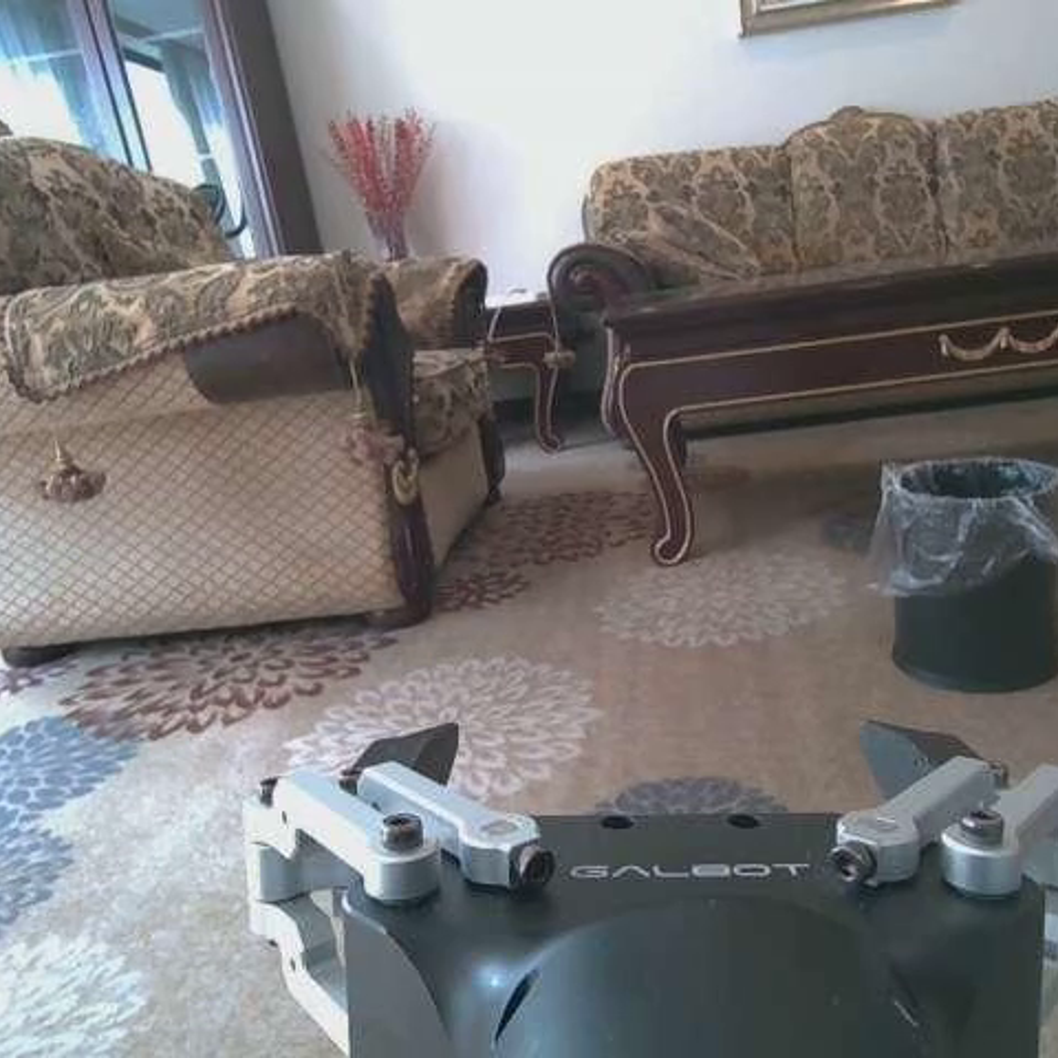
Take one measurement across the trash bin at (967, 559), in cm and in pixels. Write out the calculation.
Real size ≈ 33.0 cm
Opposite edges: (966, 691), (969, 461)
Size in pixels = √((969 − 966)² + (691 − 461)²) = 230 px
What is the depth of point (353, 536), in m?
1.523
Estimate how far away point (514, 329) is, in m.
2.845
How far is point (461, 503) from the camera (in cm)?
202.1
